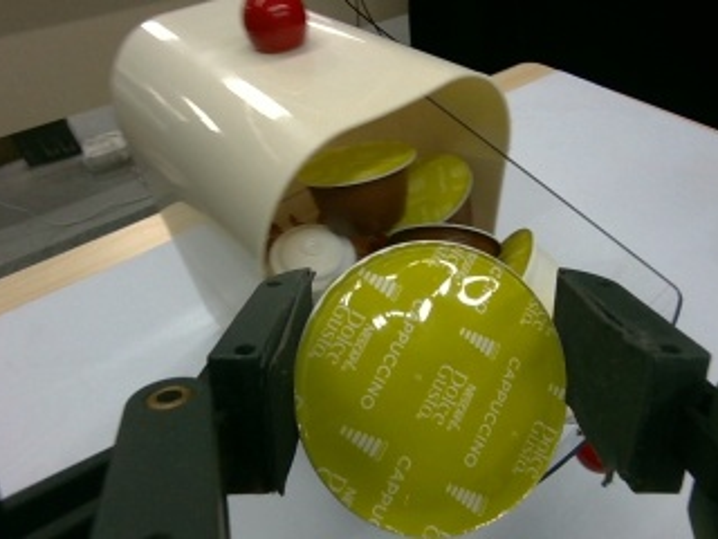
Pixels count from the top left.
Operator: Along the viewing direction, how far away is the spot at pixel x=5, y=290? (in cm) Number only.
Robot: 45.8
Operator: Along the viewing direction, how far away is the spot at pixel x=521, y=355? (in cm) Number only.
Robot: 8.9
Operator: Along the viewing direction, how far away is the spot at pixel x=330, y=90? (in cm) Number only.
Robot: 17.1
Operator: Along the viewing direction, how far away is the spot at pixel x=449, y=165? (in cm) Number only.
Robot: 23.4
Operator: Along the viewing direction, how far away is the spot at pixel x=689, y=158? (in cm) Number only.
Robot: 47.4
